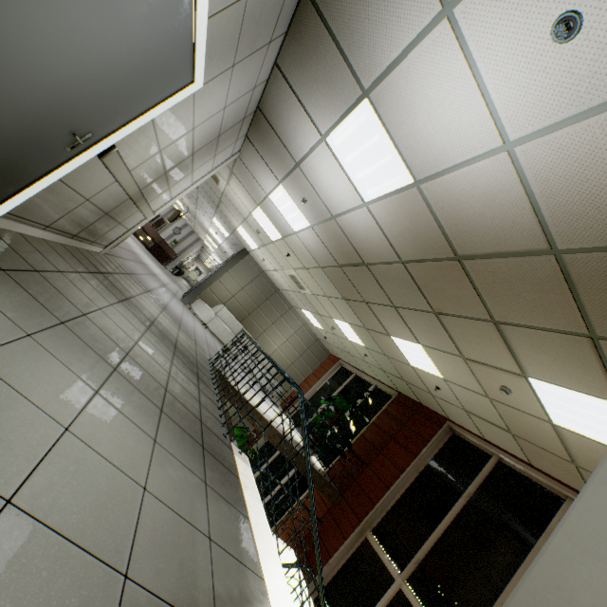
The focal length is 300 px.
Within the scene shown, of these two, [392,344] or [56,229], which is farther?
[392,344]

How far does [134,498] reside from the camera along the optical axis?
1482 mm

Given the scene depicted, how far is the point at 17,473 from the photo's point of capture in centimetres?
109

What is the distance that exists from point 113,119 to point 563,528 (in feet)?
12.1

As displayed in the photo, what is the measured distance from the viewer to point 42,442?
4.19ft

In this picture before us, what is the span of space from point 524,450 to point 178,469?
6.40 metres

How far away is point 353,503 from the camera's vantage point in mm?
7617

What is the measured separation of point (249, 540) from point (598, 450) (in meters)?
4.67

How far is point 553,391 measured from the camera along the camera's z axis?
386 cm

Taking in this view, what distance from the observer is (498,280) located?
3.28 metres

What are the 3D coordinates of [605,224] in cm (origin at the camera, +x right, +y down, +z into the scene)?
(215, -56, 216)

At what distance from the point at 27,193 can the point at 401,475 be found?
8.43 metres

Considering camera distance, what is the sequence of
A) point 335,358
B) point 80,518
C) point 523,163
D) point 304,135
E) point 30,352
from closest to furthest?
point 80,518
point 30,352
point 523,163
point 304,135
point 335,358

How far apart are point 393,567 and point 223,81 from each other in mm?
8630

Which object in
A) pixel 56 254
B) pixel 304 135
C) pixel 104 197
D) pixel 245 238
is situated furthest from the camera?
pixel 245 238

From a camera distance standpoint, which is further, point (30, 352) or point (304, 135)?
point (304, 135)

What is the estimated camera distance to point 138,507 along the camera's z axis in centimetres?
146

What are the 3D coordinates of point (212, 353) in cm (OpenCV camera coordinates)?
(-237, 131, 796)

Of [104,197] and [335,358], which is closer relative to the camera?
[104,197]

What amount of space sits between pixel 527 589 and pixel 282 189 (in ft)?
19.3

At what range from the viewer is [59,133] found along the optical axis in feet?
6.94

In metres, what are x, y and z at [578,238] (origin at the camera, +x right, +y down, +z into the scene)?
(2.14, -0.51, 2.37)

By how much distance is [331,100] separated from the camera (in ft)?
10.9
